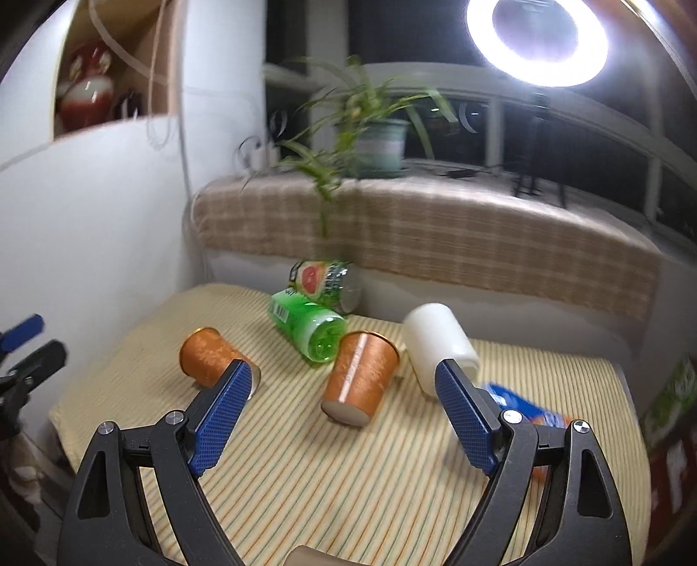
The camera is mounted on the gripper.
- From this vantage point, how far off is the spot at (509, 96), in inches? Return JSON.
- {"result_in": 26.8}
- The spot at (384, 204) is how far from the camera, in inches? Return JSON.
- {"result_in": 14.6}
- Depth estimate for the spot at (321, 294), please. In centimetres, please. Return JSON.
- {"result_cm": 40.0}
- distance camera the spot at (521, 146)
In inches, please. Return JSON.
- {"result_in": 30.9}
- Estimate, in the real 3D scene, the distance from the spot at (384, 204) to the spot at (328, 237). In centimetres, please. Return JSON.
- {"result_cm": 11.1}
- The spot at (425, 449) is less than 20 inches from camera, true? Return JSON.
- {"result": true}
